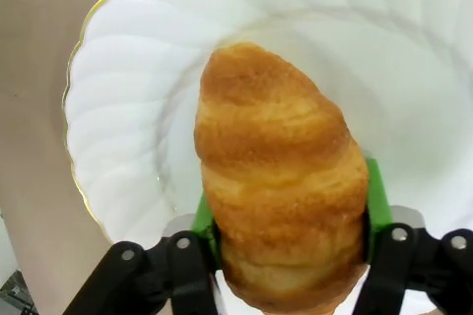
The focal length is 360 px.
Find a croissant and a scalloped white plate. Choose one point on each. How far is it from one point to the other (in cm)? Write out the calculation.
Croissant: at (276, 132), depth ≈ 9.9 cm
Scalloped white plate: at (451, 53), depth ≈ 10.8 cm
Difference across the image ≈ 6.3 cm
Depth difference = 10.8 − 9.9 = 0.9 cm
Distance = √(difference across the image² + depth difference²) = √(6.3² + 0.9²) = 6.4 cm
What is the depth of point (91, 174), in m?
0.138
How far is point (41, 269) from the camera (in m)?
0.209
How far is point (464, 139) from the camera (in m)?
0.124
